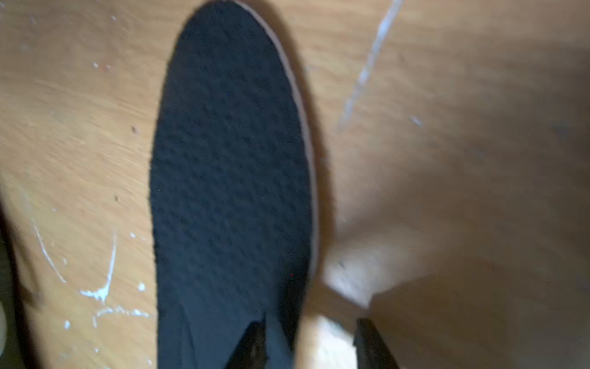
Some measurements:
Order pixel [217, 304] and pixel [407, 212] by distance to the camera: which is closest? Pixel [407, 212].
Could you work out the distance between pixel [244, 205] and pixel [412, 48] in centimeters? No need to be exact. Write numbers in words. Seven centimetres.
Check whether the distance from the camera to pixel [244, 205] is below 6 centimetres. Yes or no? No.
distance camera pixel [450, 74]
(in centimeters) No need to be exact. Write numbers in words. Eight centimetres.
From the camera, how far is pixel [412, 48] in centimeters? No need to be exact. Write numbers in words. Eight centimetres.
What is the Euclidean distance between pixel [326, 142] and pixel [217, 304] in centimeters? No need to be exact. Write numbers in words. Eight centimetres.
